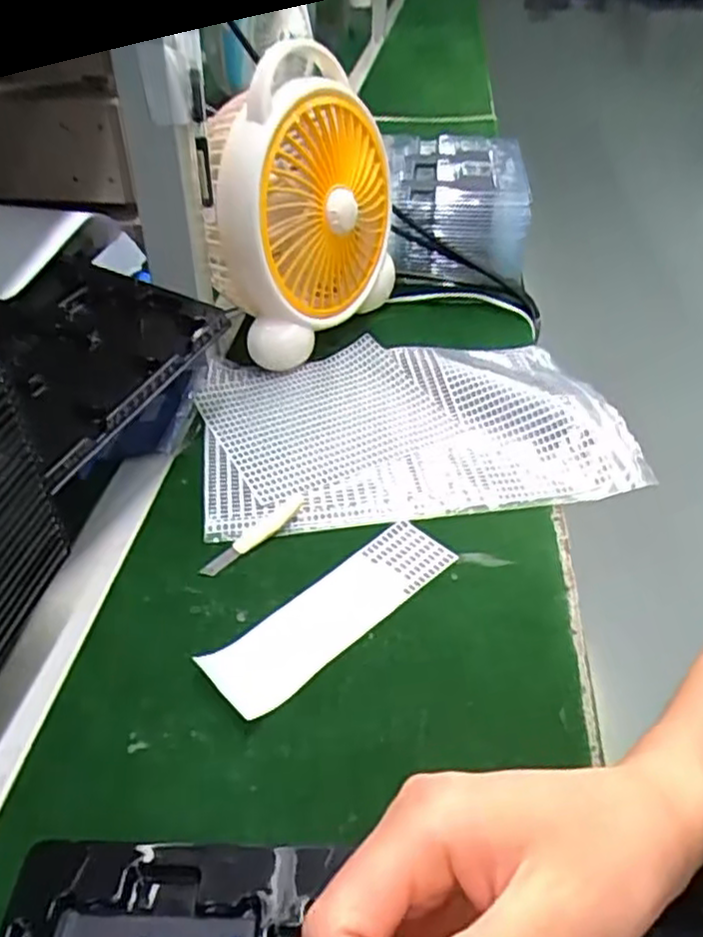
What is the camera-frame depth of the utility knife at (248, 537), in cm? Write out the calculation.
Edge pixels: (201, 575), (304, 499)
Real span across the line of sight ≈ 8.9 cm
Span in pixels = √((304 - 201)² + (575 - 499)²) = 128 px
Focal length ≈ 710 px
Distance from the camera = focal length · real span / span in pixels = 710 · 8.9 / 128 = 49.4 cm
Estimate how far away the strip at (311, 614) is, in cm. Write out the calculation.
Edge pixels: (221, 694), (443, 546)
Real span across the line of sight ≈ 17.1 cm
Span in pixels = √((443 - 221)² + (694 - 546)²) = 267 px
Distance from the camera = focal length · real span / span in pixels = 710 · 17.1 / 267 = 45.5 cm
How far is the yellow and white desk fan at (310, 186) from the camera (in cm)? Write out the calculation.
Edge pixels: (285, 39), (300, 366)
Real span across the line of sight ≈ 29.9 cm
Span in pixels = √((300 - 285)² + (366 - 39)²) = 327 px
Distance from the camera = focal length · real span / span in pixels = 710 · 29.9 / 327 = 64.9 cm
